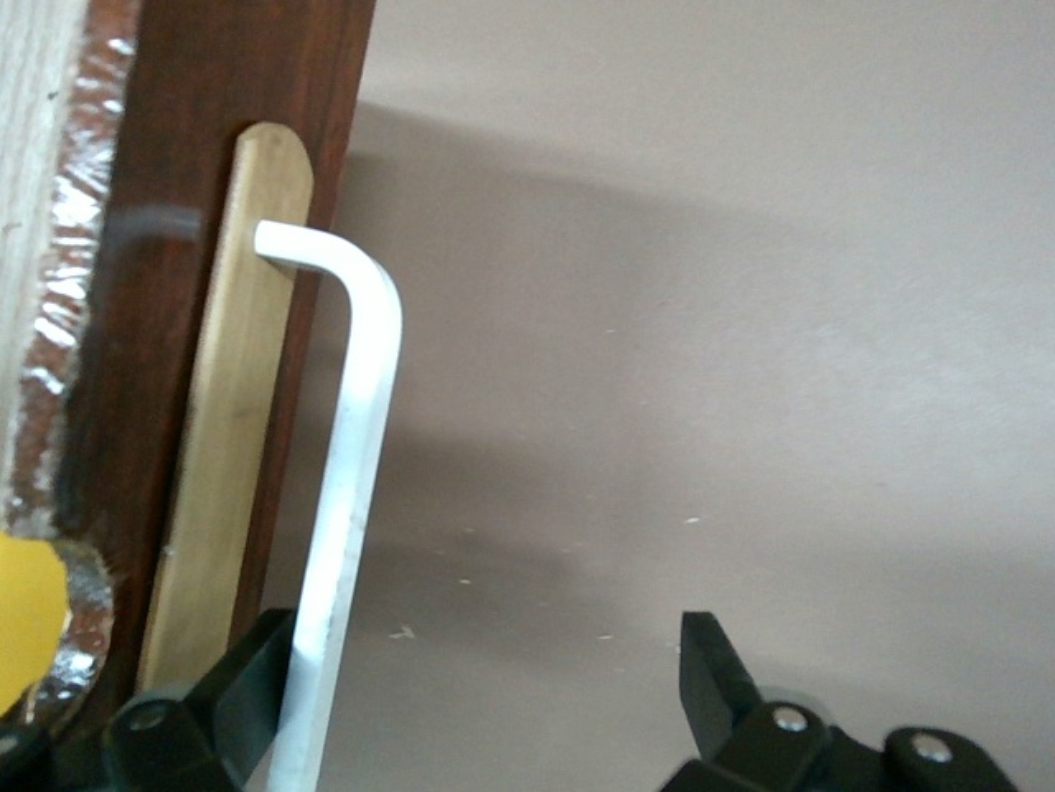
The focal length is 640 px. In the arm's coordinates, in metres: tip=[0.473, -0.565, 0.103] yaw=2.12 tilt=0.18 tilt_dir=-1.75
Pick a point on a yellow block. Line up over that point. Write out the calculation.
Yellow block: pixel (35, 606)
Spot straight below the gripper: (544, 554)
Error right in the image ≈ -0.107 m
Error up in the image ≈ 0.015 m (measured in the arm's xy plane; from this camera angle, the point appears below the landing spot)
Image right, in the arm's axes = (cos(yaw), sin(yaw)) = (cos(2.12), sin(2.12)) = (-0.522, 0.853)
Image up, in the arm's axes = (-sin(yaw), cos(yaw)) = (-0.853, -0.522)
Move = error right × image right + error up × image up = -0.107 × (-0.522, 0.853) + 0.015 × (-0.853, -0.522) = (0.043, -0.099) m
Target = tip + move = (0.473, -0.565) + (0.043, -0.099) = (0.516, -0.664) m
Length of the move = √(0.043² + (-0.099)²) = 0.108 m
Already lined up (within 0.02 m)? 0.108 ≥ 0.02, so no
